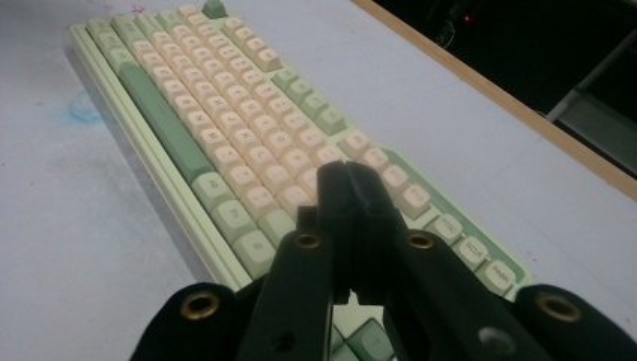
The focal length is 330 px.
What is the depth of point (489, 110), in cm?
38.7
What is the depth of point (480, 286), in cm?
6.0
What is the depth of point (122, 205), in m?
0.197
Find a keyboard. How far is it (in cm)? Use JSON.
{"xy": [230, 124], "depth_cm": 22.2}
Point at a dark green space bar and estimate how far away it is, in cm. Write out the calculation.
Position in the image: (188, 158)
Opposite edges: (151, 128), (174, 113)
Apparent size = √((174 − 151)² + (128 − 113)²) = 27 px
Physical size ≈ 1.7 cm
Depth = focal length × physical size / apparent size = 330 × 1.7 / 27 = 20.8 cm
